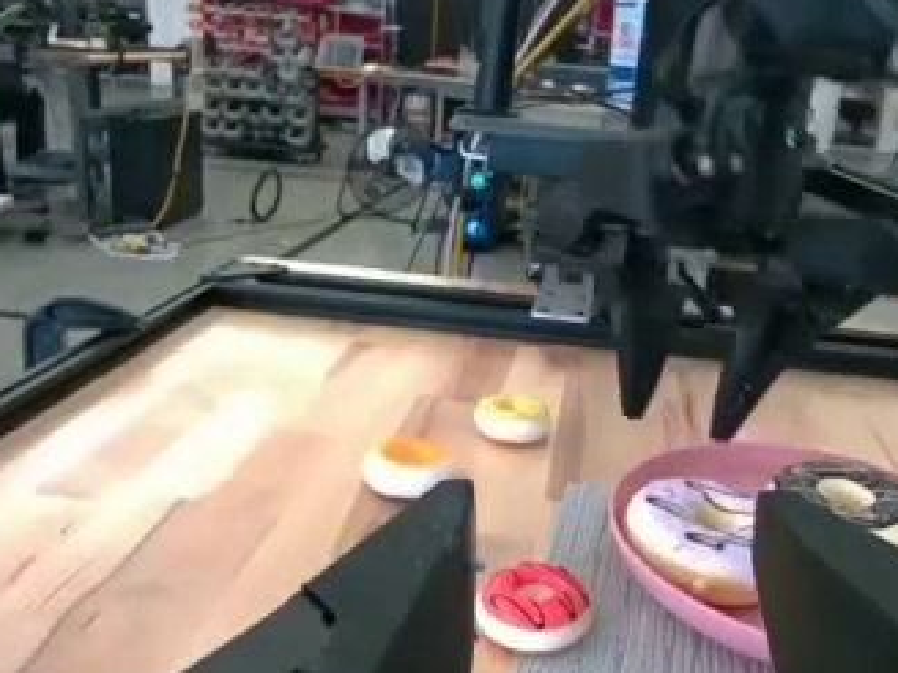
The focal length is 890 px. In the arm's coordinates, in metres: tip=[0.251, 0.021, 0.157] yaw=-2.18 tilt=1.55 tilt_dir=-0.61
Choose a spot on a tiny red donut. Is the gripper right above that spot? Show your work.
Tiny red donut: at (524, 608)
Where the gripper would land: below the picture
Offset right in the picture ≈ -0.006 m
Offset up in the picture ≈ 0.222 m
Picture right, in the arm's axes = (cos(yaw), sin(yaw)) = (cos(-2.18), sin(-2.18)) = (-0.572, -0.820)
Picture up, in the arm's axes = (-sin(yaw), cos(yaw)) = (0.820, -0.572)
Move = offset right × picture right + offset up × picture up = -0.006 × (-0.572, -0.820) + 0.222 × (0.820, -0.572) = (0.185, -0.122) m
Goal = tip + move = (0.251, 0.021) + (0.185, -0.122) = (0.436, -0.101) m
Distance to move = √(0.185² + (-0.122)²) = 0.222 m
Lined up (within 0.02 m)? 0.222 ≥ 0.02, so no
